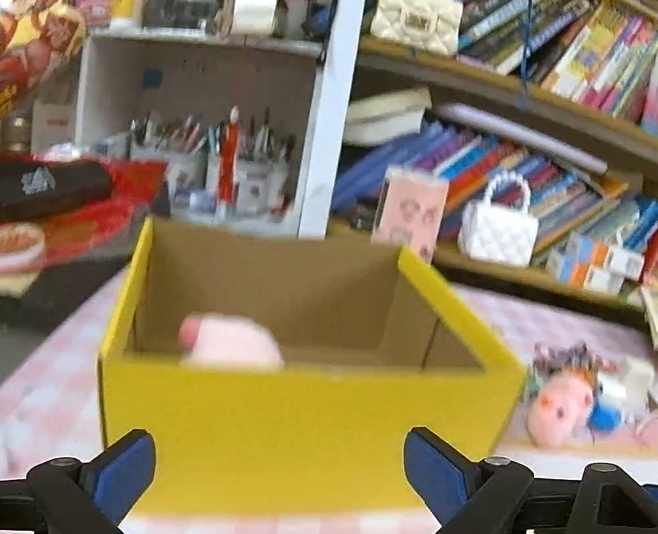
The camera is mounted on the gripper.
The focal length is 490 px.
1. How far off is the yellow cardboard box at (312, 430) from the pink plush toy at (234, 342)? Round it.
About 10 cm, straight-line.
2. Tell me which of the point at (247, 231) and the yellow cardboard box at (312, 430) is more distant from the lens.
It would be the point at (247, 231).
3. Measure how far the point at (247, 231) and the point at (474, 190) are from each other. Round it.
It comes to 37 cm.
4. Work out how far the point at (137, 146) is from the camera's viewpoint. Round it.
Looks like 83 cm.
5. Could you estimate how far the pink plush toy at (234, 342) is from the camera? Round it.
Maybe 32 cm.
